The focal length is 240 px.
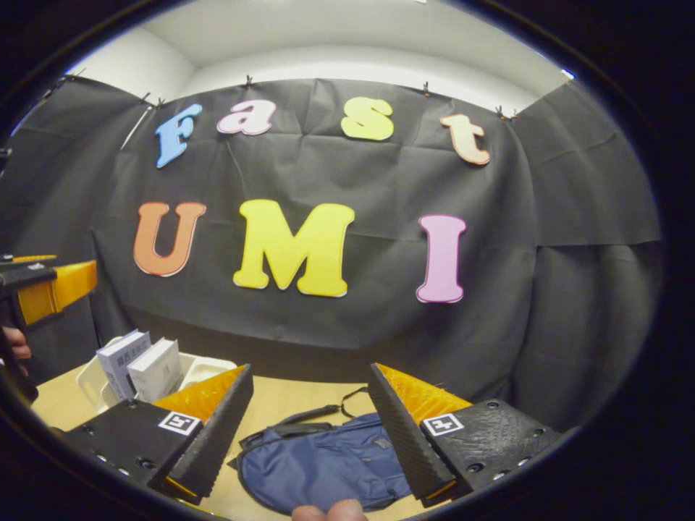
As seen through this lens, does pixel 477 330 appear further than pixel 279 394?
Yes

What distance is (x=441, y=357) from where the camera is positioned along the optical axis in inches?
28.09

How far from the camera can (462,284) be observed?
2.326 ft

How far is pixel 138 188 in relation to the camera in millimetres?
662

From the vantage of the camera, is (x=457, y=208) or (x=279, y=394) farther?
(x=457, y=208)

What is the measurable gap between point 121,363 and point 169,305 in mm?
434

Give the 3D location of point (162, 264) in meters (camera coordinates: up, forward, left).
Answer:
(0.002, 0.661, 0.646)

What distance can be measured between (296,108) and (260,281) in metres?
0.775

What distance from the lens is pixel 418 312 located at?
0.693 m

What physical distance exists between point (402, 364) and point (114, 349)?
0.807 metres

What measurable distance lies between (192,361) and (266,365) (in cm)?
30.4

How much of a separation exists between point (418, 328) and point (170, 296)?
2.769 ft

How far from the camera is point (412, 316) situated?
0.691 metres

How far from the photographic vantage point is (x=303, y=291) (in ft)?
2.285

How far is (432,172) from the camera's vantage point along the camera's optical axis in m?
0.742

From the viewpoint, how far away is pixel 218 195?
0.705 metres

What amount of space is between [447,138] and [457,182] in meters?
0.225

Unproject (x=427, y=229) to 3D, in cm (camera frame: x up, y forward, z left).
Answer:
(11.4, 70.8, -25.0)

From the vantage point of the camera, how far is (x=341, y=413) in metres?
0.561

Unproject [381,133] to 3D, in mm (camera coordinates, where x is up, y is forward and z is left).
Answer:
(526, 758, -142)
